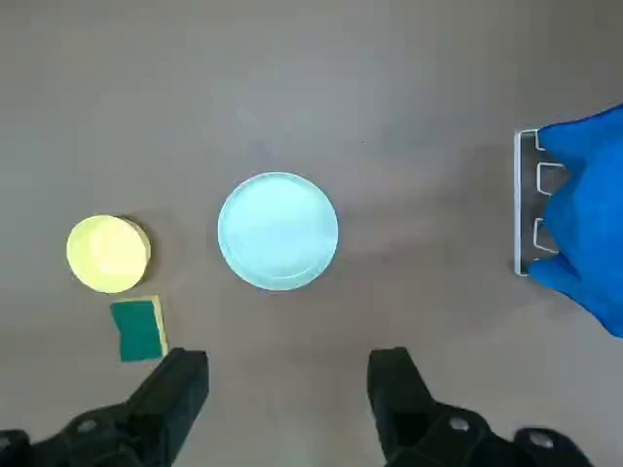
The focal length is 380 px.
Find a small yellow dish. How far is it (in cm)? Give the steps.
Pixel: (109, 250)
Edge pixels: (98, 290), (116, 217)
Size in pixels = √((116 − 98)² + (290 − 217)²) = 75 px
Physical size ≈ 11.5 cm
Depth = focal length × physical size ÷ size in pixels = 380 × 11.5 ÷ 75 = 58.3 cm
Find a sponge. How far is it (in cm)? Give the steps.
Pixel: (137, 315)
Edge pixels: (133, 298), (144, 359)
Size in pixels = √((144 − 133)² + (359 − 298)²) = 62 px
Physical size ≈ 10.6 cm
Depth = focal length × physical size ÷ size in pixels = 380 × 10.6 ÷ 62 = 65.0 cm
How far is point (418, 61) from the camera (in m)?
0.544
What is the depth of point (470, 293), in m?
0.616
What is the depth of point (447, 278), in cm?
61.1
